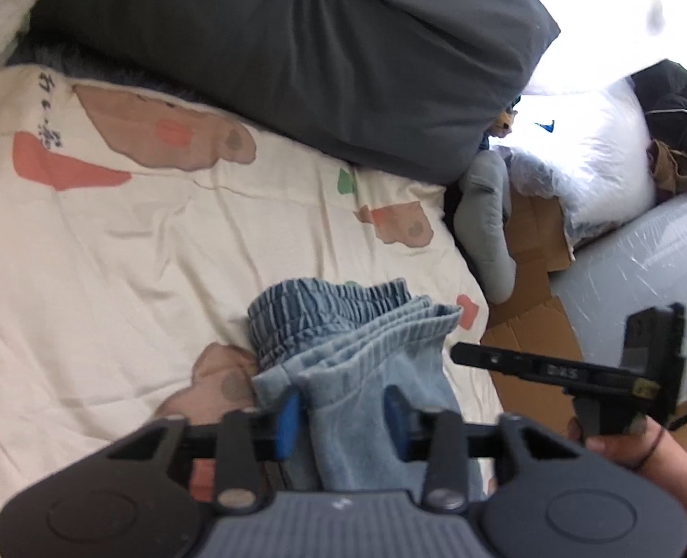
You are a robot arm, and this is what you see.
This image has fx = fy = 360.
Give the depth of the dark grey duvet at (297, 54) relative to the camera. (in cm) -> 31.5
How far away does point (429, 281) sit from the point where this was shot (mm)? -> 496
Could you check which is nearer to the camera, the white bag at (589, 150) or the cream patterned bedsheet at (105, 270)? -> cream patterned bedsheet
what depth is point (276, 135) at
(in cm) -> 39.9
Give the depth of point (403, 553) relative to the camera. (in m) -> 0.042
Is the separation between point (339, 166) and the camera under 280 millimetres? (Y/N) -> N
